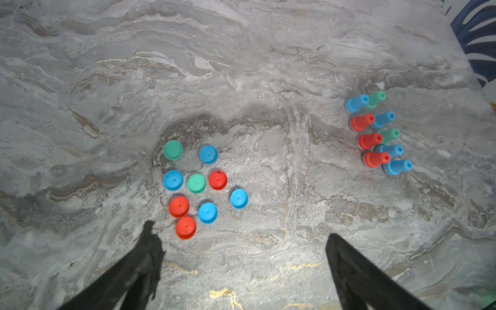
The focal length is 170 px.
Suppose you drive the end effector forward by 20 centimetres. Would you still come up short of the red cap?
No

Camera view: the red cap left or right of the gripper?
Left

